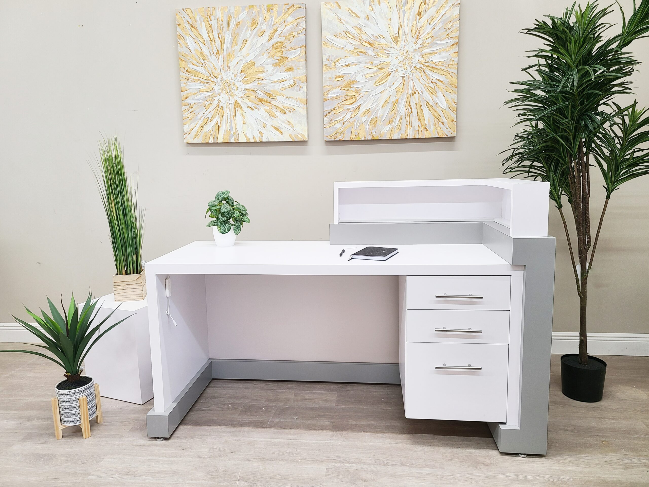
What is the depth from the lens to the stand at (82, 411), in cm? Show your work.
Edge pixels: (97, 383), (56, 439)
Physical size parallel to the image plane ≈ 30.0 cm
Size in pixels = √((97 − 56)² + (439 − 383)²) = 69 px
Focal length ≈ 490 px
Distance = focal length × physical size ÷ size in pixels = 490 × 30.0 ÷ 69 = 213.0 cm
